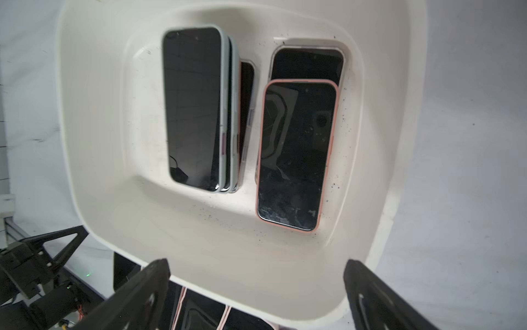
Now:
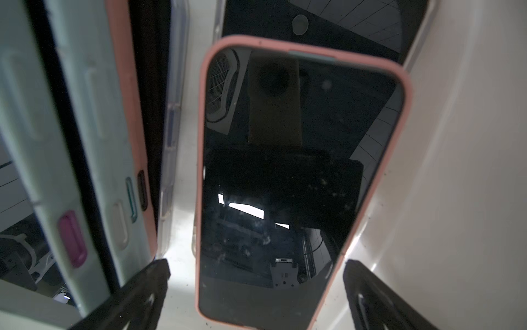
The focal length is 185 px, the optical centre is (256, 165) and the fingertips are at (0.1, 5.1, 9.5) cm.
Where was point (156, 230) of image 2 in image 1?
[238, 169]
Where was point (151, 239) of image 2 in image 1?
[237, 169]
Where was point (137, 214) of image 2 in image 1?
[235, 153]
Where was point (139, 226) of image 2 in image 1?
[235, 158]
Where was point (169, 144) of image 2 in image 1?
[248, 124]
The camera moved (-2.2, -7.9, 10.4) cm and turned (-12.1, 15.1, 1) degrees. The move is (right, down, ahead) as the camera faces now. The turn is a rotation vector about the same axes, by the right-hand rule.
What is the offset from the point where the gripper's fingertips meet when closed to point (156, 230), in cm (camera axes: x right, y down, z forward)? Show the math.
In image 1: (238, 169)
Lens distortion: small
Without the rotation = (238, 169) rotated by (12.1, -15.1, -1) degrees = (185, 129)
Parallax in y = 129 − 230 = -101 px
Pixels from centre = 129 − 165 = -36 px
Depth = (focal length × move down − pixels from centre × move ahead) / parallax = (185 × (-7.9) − (-36) × 10.4) / (-101) = (-1461.5 − (-374.4)) / (-101) = -1087.1 / (-101) = 10.8 cm
Right of the camera ≈ -5.9 cm
Down from the camera ≈ 3.5 cm
Offset = (right, down, depth) − fingertips = (-5.9, 3.5, 10.8) − (0.1, 5.1, 9.5) = (-6.0, -1.6, 1.3) cm
Between the fingers? no
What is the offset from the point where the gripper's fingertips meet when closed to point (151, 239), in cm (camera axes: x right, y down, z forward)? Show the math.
In image 1: (237, 169)
Lens distortion: small
Without the rotation = (237, 169) rotated by (12.1, -15.1, -1) degrees = (184, 129)
Parallax in y = 129 − 239 = -110 px
Pixels from centre = 129 − 165 = -36 px
Depth = (focal length × move down − pixels from centre × move ahead) / parallax = (185 × (-7.9) − (-36) × 10.4) / (-110) = (-1461.5 − (-374.4)) / (-110) = -1087.1 / (-110) = 9.9 cm
Right of the camera ≈ -5.7 cm
Down from the camera ≈ 3.7 cm
Offset = (right, down, depth) − fingertips = (-5.7, 3.7, 9.9) − (0.1, 5.1, 9.5) = (-5.8, -1.4, 0.4) cm
Between the fingers? no
